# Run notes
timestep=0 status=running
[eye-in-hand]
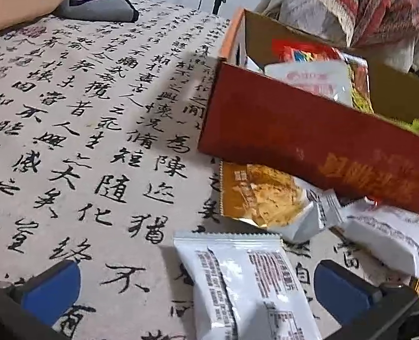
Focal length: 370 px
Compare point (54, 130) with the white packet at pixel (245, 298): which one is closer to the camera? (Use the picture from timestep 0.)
the white packet at pixel (245, 298)

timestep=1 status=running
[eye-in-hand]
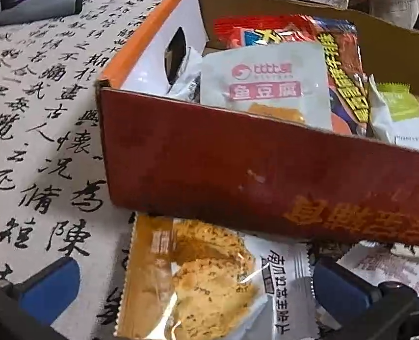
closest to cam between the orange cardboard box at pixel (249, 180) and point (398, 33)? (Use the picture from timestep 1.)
the orange cardboard box at pixel (249, 180)

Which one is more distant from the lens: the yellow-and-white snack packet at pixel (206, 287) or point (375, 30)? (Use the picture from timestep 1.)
point (375, 30)

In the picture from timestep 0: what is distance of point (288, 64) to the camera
roughly 29.4 centimetres

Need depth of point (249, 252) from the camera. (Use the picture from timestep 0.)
roughly 18.5 centimetres

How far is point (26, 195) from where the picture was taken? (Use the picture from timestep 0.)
roughly 18.7 centimetres

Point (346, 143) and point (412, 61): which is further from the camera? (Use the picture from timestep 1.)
point (412, 61)

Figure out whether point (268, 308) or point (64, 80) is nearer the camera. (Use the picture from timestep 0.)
point (268, 308)

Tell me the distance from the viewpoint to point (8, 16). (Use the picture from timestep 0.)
roughly 34.5 centimetres

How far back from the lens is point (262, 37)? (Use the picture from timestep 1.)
roughly 22.4 centimetres

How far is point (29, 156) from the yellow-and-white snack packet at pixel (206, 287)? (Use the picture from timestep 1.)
roughly 13.9 centimetres

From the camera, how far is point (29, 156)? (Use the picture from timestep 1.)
roughly 20.6 centimetres

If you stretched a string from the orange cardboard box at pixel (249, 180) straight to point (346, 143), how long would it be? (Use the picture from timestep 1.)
roughly 4.5 centimetres

